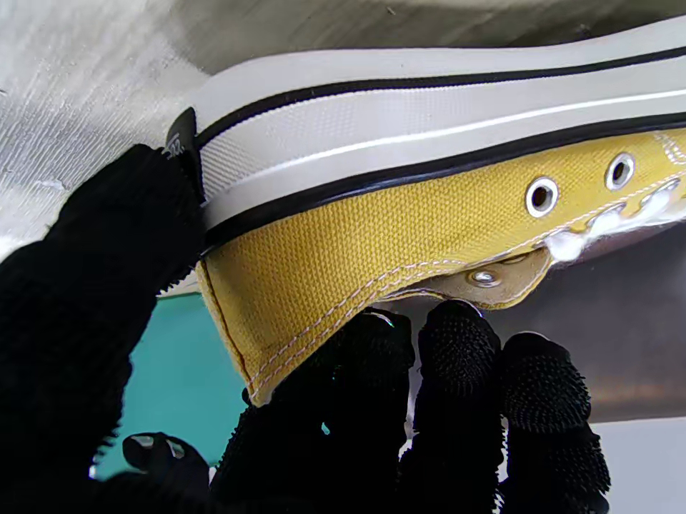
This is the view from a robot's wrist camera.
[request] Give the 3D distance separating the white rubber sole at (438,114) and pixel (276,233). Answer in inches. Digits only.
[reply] 1.9
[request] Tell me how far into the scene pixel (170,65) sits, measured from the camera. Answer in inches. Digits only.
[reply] 4.5
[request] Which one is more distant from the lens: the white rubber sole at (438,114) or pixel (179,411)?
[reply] pixel (179,411)
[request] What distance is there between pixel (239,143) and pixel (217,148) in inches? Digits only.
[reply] 0.2
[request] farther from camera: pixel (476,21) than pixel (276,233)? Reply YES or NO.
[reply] YES
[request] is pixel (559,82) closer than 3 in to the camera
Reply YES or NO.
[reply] NO
